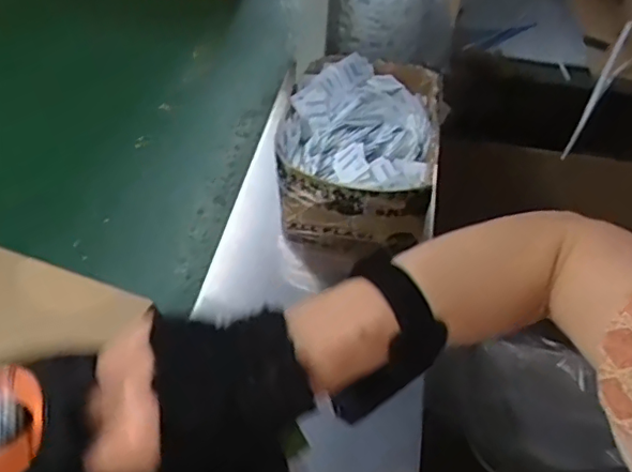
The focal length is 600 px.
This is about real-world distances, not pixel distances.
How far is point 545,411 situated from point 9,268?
2.018 feet

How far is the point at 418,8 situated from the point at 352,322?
0.567 meters

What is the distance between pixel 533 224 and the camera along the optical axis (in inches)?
13.79

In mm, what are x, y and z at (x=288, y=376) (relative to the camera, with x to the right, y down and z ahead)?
(-13, 67, 287)

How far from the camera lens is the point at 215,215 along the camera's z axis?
73.9cm

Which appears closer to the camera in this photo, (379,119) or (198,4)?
(379,119)

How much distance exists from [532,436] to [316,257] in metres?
0.357

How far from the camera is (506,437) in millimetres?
767

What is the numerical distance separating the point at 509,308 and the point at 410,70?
459mm

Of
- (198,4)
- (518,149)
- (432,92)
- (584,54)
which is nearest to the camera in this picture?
(432,92)

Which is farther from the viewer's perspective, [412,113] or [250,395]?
[412,113]

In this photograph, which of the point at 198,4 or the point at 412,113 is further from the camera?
the point at 198,4

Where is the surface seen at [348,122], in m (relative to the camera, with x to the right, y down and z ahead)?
(0.038, -0.133, 0.704)

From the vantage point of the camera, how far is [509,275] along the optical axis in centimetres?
34.3

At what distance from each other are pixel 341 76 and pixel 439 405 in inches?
17.35

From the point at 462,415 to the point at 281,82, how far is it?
52.9 centimetres

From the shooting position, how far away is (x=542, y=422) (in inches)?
29.06

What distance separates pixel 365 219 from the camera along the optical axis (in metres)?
0.640

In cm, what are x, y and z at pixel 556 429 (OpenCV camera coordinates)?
(29.5, 23.8, 73.5)

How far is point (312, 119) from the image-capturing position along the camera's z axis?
2.317ft

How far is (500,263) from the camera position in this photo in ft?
1.126

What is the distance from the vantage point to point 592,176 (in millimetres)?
919

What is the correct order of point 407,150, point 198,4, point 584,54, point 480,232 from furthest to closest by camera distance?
point 198,4
point 584,54
point 407,150
point 480,232
